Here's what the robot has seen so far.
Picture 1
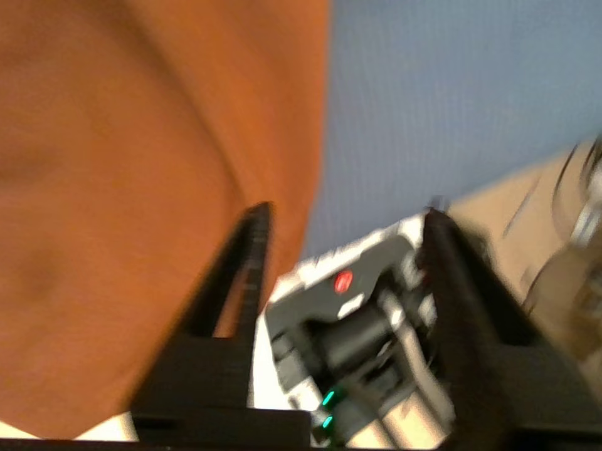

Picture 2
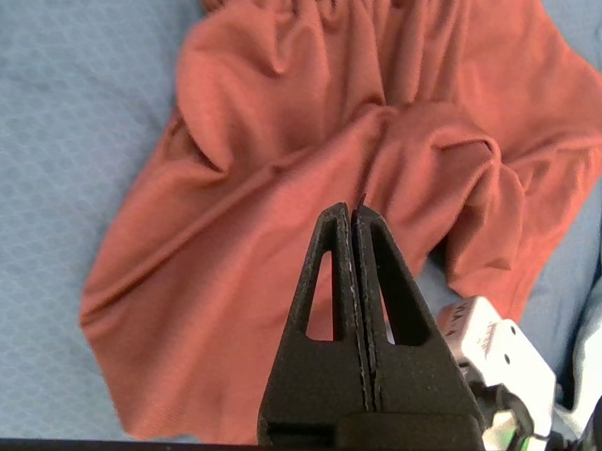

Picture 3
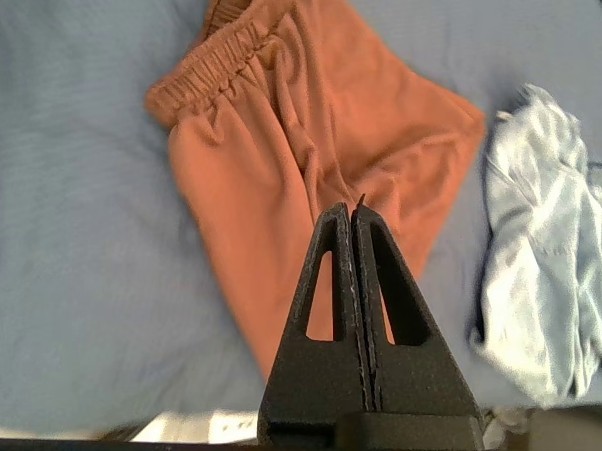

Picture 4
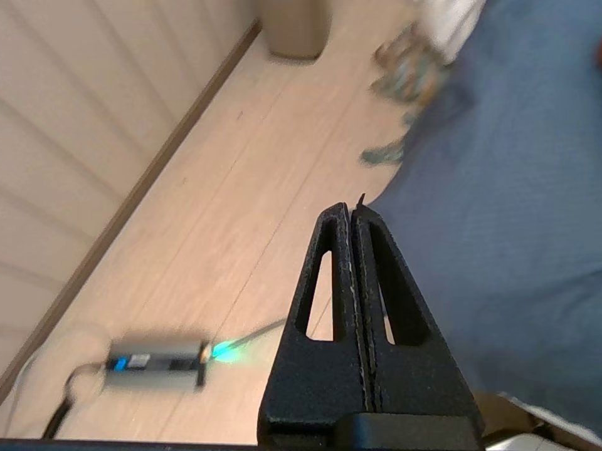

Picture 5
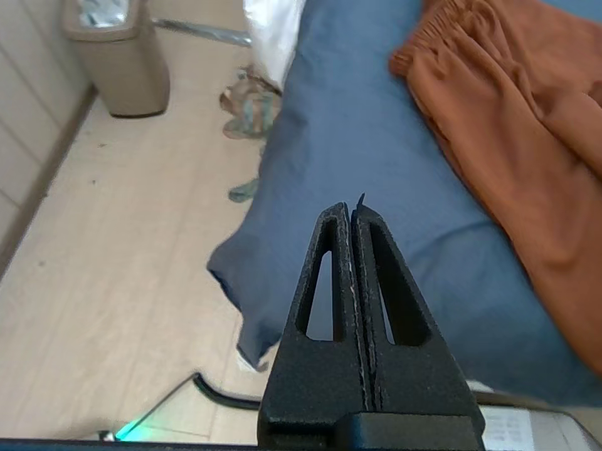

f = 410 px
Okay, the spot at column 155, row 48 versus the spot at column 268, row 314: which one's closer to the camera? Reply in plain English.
Comparing the spot at column 155, row 48 with the spot at column 268, row 314, the nearer to the camera is the spot at column 268, row 314.
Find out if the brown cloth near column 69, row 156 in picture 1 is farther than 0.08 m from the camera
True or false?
True
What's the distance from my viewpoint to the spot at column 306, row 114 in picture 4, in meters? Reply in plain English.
Looking through the camera, the spot at column 306, row 114 in picture 4 is about 1.138 m away.
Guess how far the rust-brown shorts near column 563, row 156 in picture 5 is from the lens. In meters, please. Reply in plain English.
The camera sees the rust-brown shorts near column 563, row 156 in picture 5 at a depth of 0.437 m.
